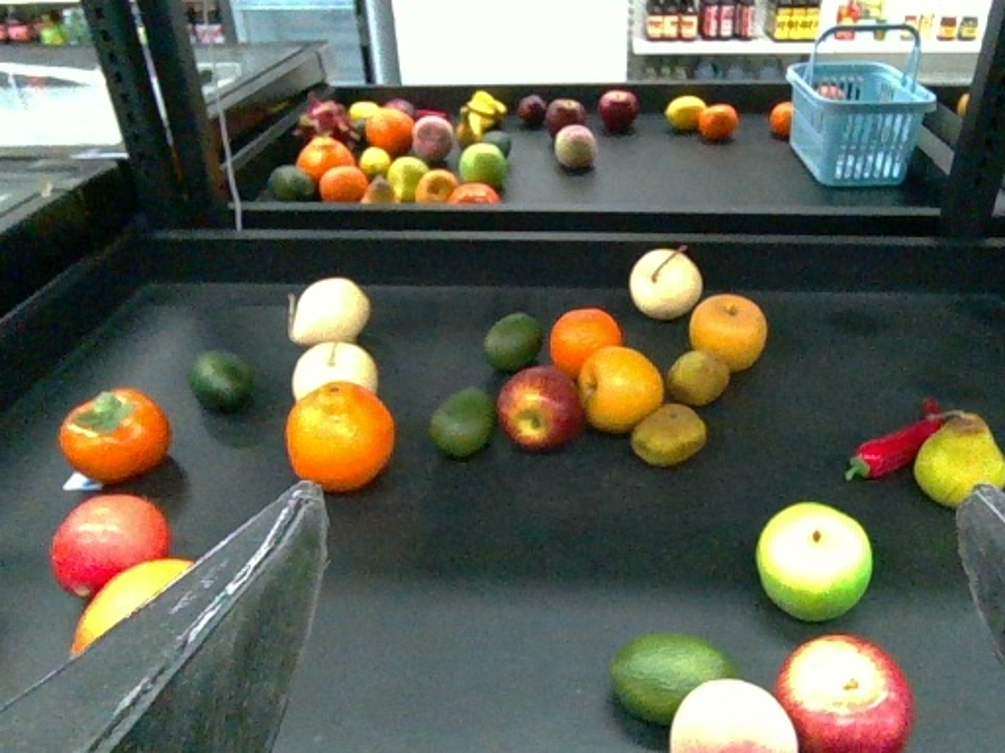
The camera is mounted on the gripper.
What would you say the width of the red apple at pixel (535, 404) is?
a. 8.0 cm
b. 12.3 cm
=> a
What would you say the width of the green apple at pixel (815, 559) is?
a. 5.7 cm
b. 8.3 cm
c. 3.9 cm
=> b
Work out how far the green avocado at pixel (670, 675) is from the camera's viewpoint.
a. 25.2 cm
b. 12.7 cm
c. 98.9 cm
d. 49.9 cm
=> d
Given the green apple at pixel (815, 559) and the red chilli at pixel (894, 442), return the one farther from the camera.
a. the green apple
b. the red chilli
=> b
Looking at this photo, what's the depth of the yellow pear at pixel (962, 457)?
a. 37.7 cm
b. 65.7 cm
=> b
